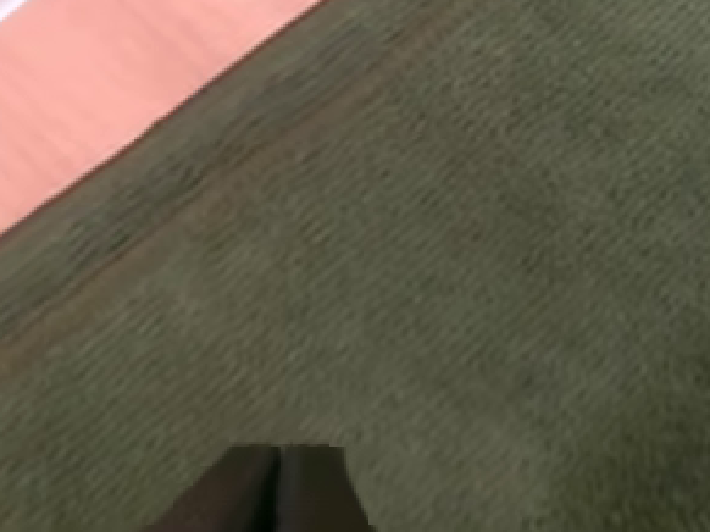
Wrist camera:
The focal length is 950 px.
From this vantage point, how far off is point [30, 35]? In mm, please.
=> roughly 190 millimetres
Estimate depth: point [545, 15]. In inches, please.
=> roughly 7.4 inches
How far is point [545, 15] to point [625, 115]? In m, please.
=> roughly 0.026 metres
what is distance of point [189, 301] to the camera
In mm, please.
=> roughly 174 millimetres
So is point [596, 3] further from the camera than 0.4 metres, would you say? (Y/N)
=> N
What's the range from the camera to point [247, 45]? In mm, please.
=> roughly 189 millimetres
